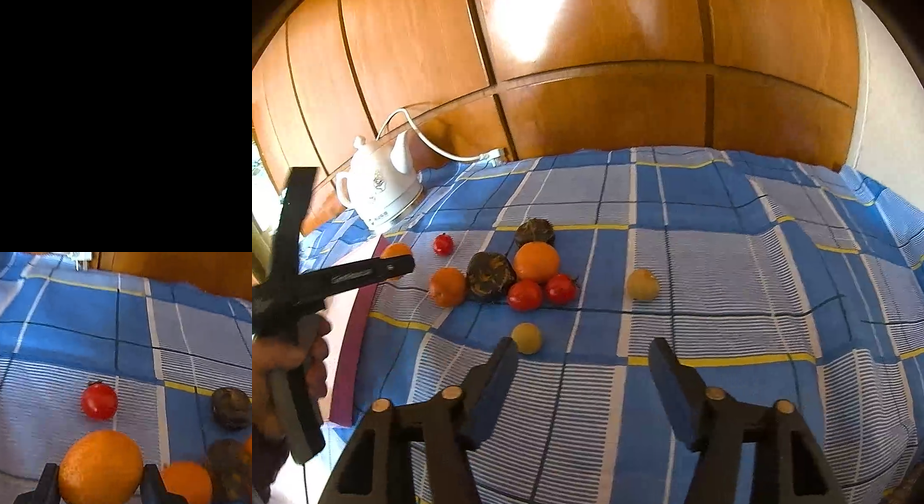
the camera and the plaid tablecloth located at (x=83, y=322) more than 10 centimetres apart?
Yes

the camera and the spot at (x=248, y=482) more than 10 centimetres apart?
Yes

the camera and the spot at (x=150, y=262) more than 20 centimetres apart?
Yes

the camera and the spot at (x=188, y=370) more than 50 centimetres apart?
No

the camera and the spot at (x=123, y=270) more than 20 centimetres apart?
Yes

